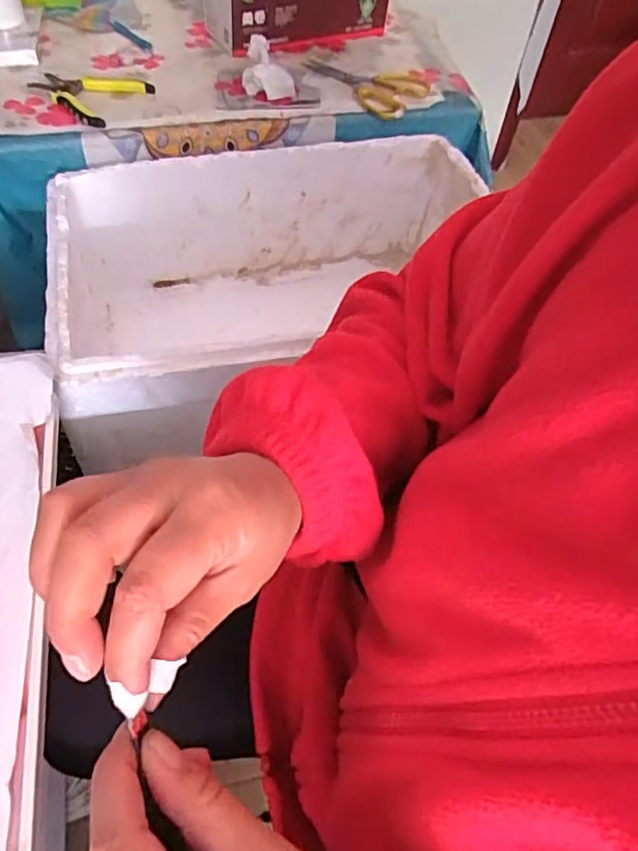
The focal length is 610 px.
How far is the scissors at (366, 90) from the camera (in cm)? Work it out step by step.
Edges: (307, 67), (432, 81)
Physical size across the line of sight ≈ 17.1 cm
Size in pixels = √((432 − 307)² + (81 − 67)²) = 126 px
Depth = focal length × physical size / size in pixels = 610 × 17.1 / 126 = 82.8 cm
